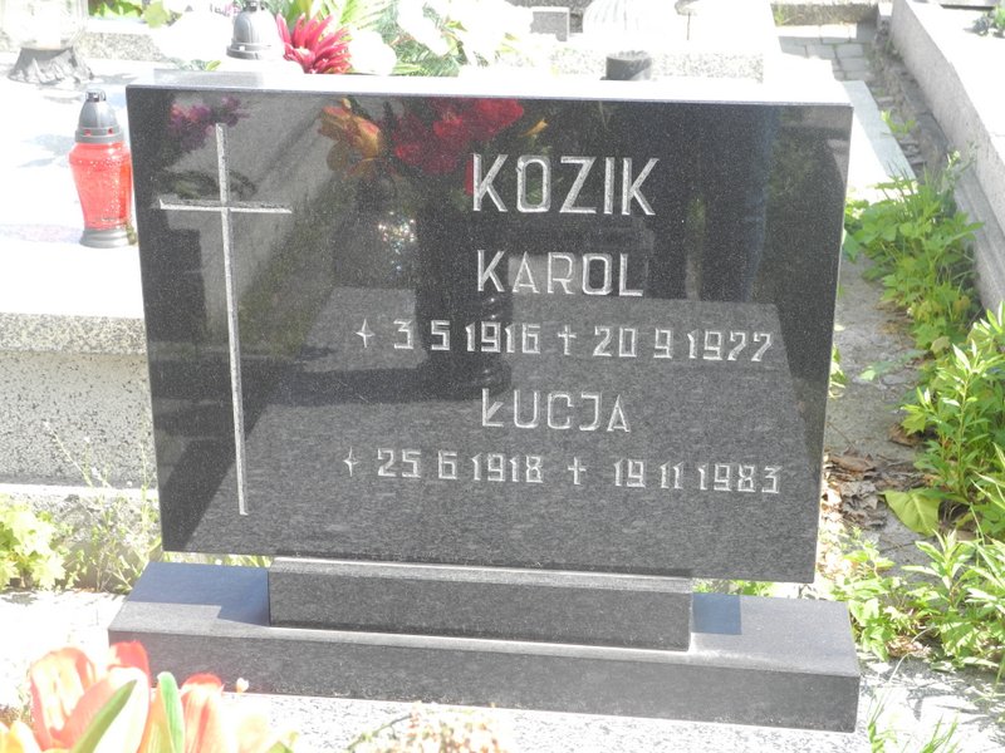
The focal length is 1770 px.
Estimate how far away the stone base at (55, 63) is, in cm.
360.3
